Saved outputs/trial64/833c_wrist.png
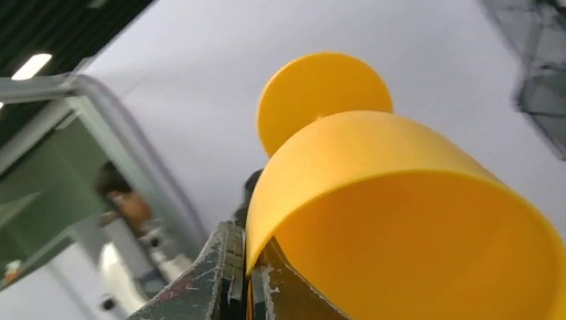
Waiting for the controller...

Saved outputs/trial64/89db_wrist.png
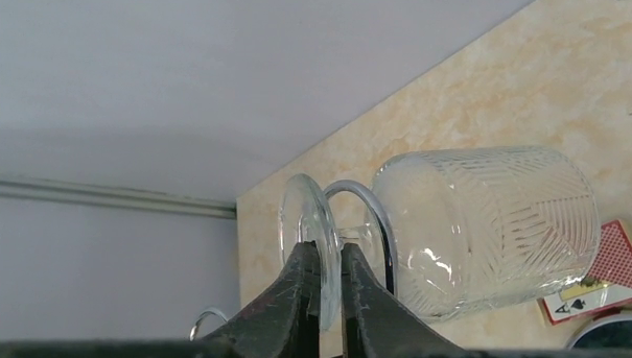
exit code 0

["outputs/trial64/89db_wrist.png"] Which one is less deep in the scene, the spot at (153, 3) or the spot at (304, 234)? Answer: The closer one is the spot at (304, 234).
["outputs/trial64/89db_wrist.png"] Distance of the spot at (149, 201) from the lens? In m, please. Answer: Depth: 0.895 meters.
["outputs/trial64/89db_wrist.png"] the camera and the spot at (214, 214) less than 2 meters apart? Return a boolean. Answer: true
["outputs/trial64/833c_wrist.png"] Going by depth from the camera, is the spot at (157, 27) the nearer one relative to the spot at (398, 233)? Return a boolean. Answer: false
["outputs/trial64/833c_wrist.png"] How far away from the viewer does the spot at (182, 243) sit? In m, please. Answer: Close to 0.880 meters.
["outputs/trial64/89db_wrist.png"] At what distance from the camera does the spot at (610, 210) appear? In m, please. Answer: It's about 0.383 meters away.
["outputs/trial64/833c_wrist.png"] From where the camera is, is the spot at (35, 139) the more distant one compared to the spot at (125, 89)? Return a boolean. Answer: true
